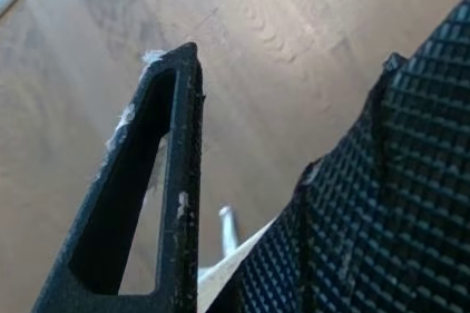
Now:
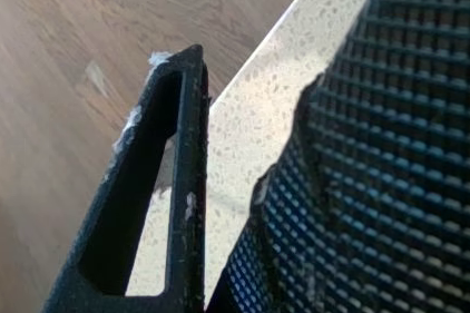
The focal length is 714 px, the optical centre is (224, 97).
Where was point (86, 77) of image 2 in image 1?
out of view
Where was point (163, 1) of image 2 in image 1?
[63, 189]
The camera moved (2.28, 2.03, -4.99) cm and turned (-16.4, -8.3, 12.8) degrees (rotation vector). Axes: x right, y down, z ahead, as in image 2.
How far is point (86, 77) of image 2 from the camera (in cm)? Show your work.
Same point in image 1: out of view, so can't triangulate
Depth by eye ≈ 189.4 cm
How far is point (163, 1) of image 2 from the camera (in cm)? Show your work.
Same point in image 1: (63, 189)
Lens distortion: small
With the camera's turn undone = (63, 189) rotated by (16.4, 8.3, -12.8) degrees = (170, 6)
Disparity in x = 170 - 163 = 7 px, too small to triangulate
Depth by eye ≈ 168.3 cm
